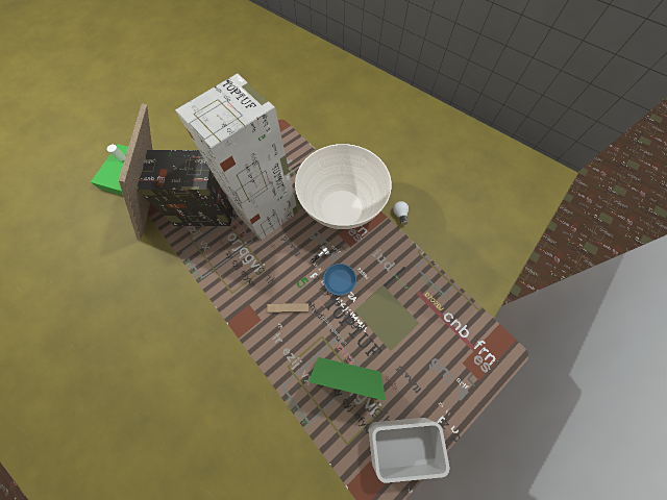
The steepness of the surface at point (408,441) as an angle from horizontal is 0 degrees.
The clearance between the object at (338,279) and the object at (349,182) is 6.0 cm.
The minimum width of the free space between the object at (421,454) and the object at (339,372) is 3.3 cm.
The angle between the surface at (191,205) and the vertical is 0 degrees.
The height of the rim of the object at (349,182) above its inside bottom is 8.4 cm.
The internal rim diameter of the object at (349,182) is 15.7 cm.
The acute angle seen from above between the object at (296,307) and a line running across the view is 1 degree.
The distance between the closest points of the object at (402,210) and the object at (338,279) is 12.5 cm.
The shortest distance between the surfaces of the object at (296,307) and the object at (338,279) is 3.9 cm.
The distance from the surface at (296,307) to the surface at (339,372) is 12.8 cm.
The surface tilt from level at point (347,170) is 61 degrees.
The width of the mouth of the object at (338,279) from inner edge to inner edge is 5.3 cm.
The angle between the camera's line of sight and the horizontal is 68 degrees.
